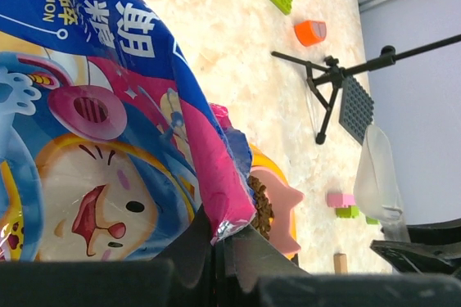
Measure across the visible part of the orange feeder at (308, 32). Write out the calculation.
Real size ≈ 5.8 cm
Opposite edges: (297, 37), (325, 27)
Size in pixels = √((325 − 297)² + (37 − 27)²) = 30 px
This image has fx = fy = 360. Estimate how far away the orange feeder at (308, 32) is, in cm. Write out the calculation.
Depth = focal length × real size ÷ size in pixels = 360 × 5.8 ÷ 30 = 69.6 cm
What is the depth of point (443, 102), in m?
0.811
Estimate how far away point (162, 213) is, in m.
0.160
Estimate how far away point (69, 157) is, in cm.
17.3
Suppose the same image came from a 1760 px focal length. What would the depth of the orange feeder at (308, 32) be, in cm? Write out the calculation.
Depth = focal length × real size ÷ size in pixels = 1760 × 5.8 ÷ 30 = 340.3 cm
